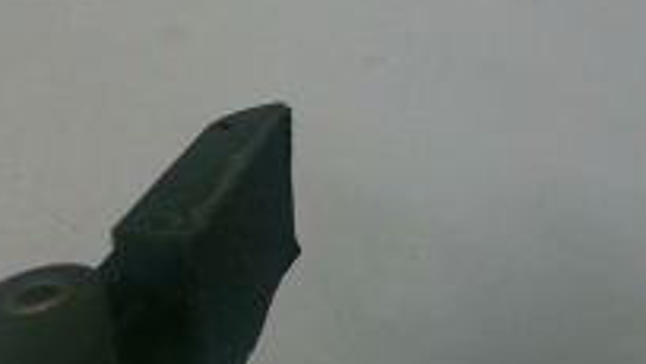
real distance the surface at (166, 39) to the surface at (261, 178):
13.0cm
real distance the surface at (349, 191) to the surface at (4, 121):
9.4cm
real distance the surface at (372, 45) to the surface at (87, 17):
8.6cm
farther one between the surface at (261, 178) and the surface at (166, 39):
the surface at (166, 39)
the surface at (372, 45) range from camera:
19.7cm
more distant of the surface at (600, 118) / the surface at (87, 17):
the surface at (87, 17)
